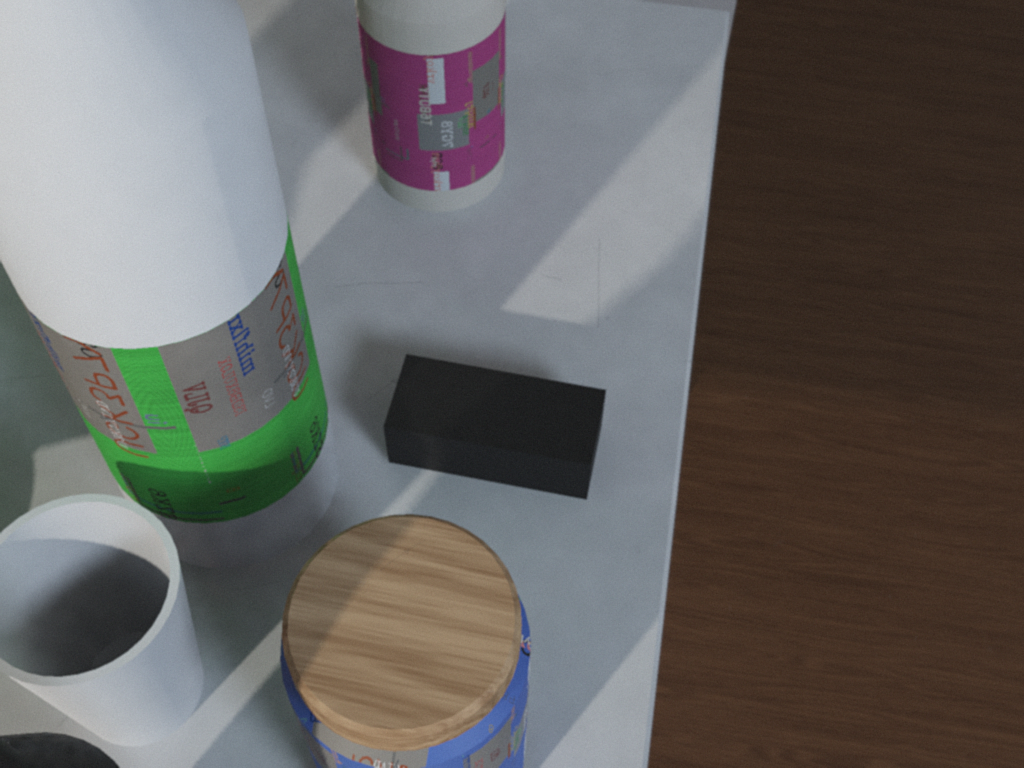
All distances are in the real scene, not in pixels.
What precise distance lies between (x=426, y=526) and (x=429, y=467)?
15.1cm

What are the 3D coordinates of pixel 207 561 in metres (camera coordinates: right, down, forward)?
(-0.122, 0.071, 0.506)

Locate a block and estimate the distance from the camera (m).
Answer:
(495, 426), 0.514 m

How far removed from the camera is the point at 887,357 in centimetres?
144.4

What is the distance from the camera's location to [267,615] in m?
0.50

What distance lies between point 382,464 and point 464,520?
0.145ft

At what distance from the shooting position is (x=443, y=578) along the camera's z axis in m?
0.37

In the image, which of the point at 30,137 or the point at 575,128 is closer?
the point at 30,137

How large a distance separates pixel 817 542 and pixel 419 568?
1006 mm

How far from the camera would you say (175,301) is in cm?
36.8

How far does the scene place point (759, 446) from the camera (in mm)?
1377

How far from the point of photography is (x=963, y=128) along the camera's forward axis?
1.65 m

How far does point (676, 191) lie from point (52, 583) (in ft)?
1.13

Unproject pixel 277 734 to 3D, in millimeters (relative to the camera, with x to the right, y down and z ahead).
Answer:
(-88, 132, 473)

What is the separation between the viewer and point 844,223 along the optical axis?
1.55 m

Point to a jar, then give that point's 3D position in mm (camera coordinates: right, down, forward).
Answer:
(407, 649), at (-30, 76, 362)

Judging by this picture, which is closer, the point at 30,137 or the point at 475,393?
the point at 30,137

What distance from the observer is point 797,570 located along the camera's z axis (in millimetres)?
1296
